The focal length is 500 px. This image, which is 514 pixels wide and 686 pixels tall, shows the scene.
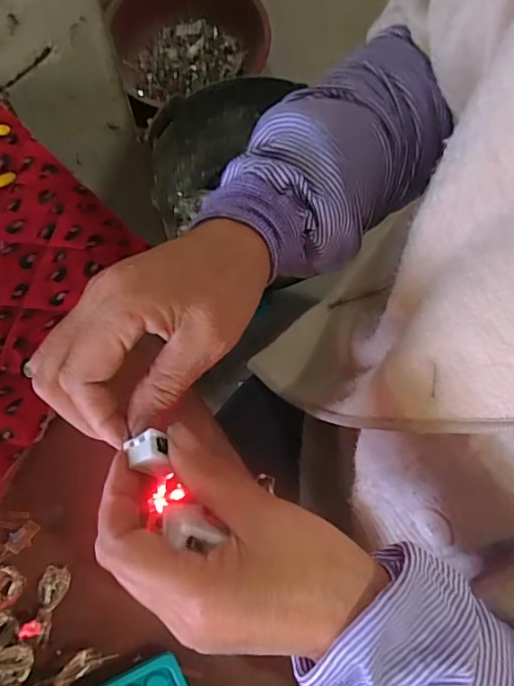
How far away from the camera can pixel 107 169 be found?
0.559m

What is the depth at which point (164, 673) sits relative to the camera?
0.273 meters

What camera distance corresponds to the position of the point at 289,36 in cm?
175.9

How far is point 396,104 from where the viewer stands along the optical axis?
331 mm

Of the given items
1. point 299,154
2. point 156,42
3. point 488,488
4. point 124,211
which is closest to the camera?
point 488,488

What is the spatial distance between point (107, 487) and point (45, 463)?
0.127 m

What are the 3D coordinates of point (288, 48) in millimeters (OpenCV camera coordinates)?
(80, -913, 1793)

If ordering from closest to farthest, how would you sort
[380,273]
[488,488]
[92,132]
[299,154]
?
[488,488] → [299,154] → [380,273] → [92,132]

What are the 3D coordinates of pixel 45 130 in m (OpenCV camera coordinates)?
(-0.197, -0.187, 0.476)

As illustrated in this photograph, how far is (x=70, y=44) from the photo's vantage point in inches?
16.88

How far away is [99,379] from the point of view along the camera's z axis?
0.738 ft

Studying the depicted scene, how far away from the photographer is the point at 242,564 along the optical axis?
193 mm

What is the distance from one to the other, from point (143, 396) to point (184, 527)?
67 millimetres

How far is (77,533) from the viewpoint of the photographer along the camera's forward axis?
30.5 cm

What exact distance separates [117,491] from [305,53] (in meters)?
1.881

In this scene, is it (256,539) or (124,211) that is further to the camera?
(124,211)

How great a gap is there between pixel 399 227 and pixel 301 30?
1.581 m

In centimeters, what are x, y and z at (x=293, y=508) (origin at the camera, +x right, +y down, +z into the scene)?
(1.5, 7.5, 21.8)

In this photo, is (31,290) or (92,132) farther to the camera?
(92,132)

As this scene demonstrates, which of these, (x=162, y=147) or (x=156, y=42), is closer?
(x=162, y=147)

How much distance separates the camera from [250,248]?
0.261 metres

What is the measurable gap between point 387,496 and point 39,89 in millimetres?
424

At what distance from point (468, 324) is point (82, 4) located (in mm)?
379
